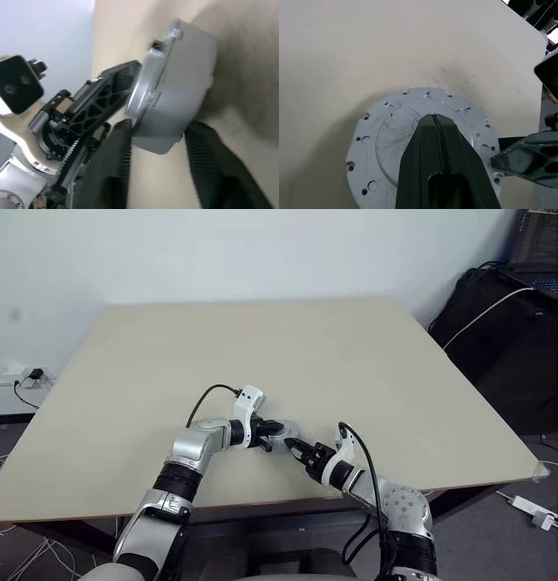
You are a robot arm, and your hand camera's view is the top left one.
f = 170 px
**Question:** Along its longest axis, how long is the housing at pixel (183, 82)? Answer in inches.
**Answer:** 2.7 in or so.

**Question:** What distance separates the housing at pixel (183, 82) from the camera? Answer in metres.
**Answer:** 0.077 m from the camera.

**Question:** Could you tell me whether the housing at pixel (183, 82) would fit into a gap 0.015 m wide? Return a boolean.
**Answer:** False

